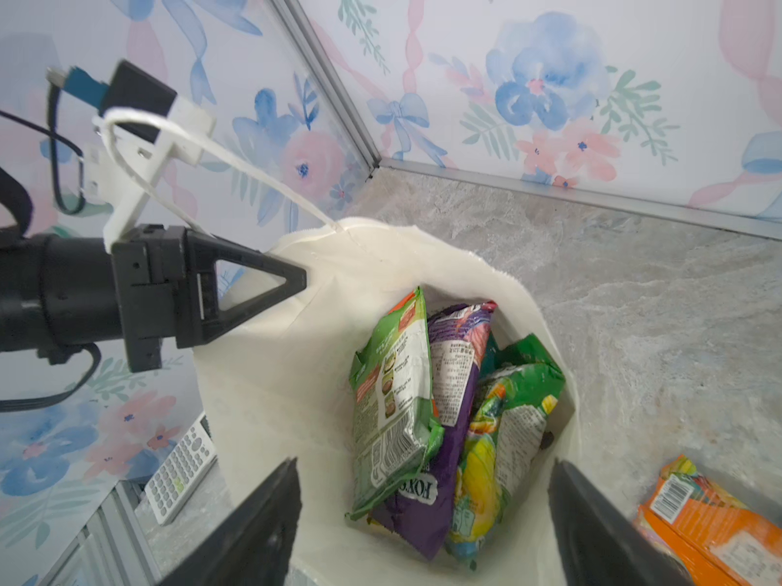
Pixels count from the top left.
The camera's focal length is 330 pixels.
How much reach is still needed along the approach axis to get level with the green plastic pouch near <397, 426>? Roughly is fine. 10 cm.
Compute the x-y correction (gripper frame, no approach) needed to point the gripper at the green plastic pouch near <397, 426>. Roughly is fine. Left 2 cm and down 8 cm.
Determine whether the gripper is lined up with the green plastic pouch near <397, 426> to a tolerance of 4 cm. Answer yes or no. No.
